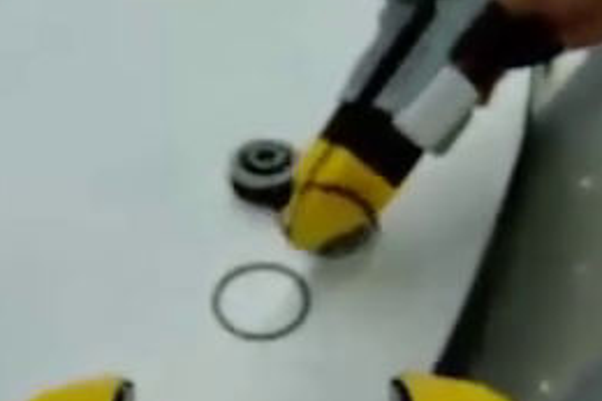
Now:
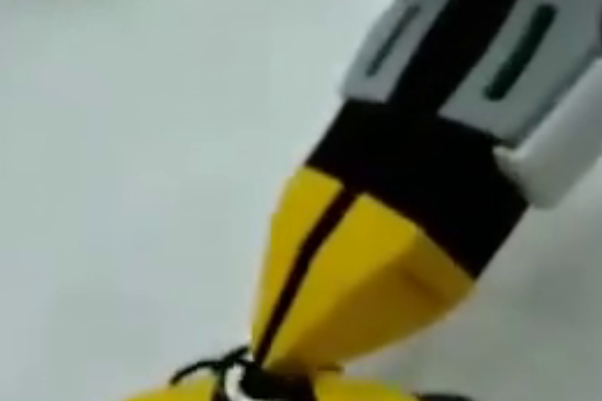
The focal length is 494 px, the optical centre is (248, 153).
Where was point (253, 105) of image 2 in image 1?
[289, 40]
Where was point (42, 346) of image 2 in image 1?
[146, 149]
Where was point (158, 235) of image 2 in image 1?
[219, 103]
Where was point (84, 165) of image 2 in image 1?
[175, 64]
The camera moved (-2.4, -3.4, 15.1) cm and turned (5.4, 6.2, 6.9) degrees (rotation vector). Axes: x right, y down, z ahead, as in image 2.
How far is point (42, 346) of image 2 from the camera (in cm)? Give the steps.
In image 1: (146, 149)
Lens distortion: too large to triangulate
Estimated depth ≈ 16.1 cm
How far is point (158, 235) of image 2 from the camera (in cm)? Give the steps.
In image 1: (219, 103)
Lens distortion: small
Without the rotation = (219, 103) rotated by (-5.4, -6.2, -6.9) degrees = (162, 156)
Shift in y = 156 - 235 = -79 px
Pixels from centre = 156 - 153 = 3 px
Depth = (focal length × move down - pixels from centre × move ahead) / shift = (494 × (-3.4) - 3 × 15.1) / (-79) = (-1679.6 - 45.3) / (-79) = -1724.9 / (-79) = 21.8 cm
